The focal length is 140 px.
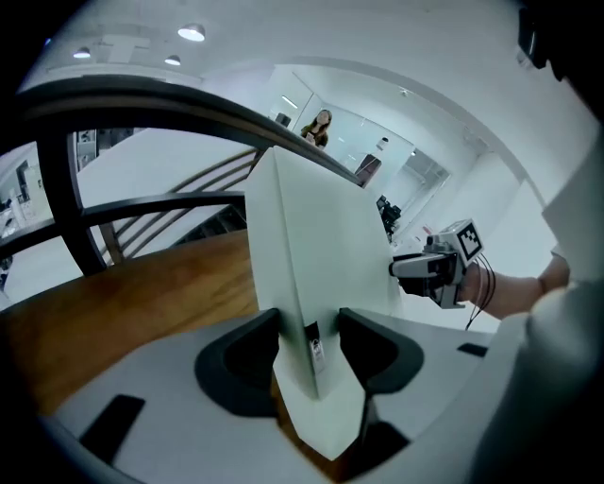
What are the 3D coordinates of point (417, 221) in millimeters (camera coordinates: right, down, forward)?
(2091, -347, 2233)

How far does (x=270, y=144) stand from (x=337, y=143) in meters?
3.423

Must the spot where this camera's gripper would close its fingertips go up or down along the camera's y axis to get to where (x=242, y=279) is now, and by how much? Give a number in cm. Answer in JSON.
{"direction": "down", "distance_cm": 3.0}

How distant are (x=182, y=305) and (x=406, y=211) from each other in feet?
20.267

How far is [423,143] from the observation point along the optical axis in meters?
2.022

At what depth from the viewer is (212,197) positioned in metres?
0.331

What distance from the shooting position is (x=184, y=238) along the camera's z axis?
1620mm

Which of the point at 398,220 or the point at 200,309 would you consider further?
the point at 398,220

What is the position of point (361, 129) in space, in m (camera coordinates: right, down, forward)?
(1.263, -2.482, 2.567)

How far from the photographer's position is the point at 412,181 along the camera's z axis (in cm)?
437.8

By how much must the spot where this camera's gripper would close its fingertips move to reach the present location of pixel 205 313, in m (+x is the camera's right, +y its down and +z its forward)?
(-0.181, 0.073, 0.091)

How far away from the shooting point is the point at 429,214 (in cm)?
215.9

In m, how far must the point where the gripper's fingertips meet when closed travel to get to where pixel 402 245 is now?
2.645

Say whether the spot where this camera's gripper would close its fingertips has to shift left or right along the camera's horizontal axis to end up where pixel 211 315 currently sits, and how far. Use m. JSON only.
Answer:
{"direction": "left", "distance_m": 0.170}

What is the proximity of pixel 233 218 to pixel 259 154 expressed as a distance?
1031mm

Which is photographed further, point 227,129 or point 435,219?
point 435,219

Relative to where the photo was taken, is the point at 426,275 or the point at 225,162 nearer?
the point at 426,275

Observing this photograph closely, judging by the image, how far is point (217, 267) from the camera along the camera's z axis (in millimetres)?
270

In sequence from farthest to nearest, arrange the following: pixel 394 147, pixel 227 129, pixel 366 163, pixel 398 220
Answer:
1. pixel 398 220
2. pixel 394 147
3. pixel 366 163
4. pixel 227 129

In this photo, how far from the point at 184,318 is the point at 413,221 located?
3.313 meters

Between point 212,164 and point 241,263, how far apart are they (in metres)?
1.791

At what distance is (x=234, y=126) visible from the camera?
0.738ft

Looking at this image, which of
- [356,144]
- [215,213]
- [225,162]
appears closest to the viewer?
[225,162]

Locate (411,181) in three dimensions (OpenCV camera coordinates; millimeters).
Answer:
(4031, -2206, 4409)

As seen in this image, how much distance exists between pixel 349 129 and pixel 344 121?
0.237m

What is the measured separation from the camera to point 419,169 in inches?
158.27

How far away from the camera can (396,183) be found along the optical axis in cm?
467.4
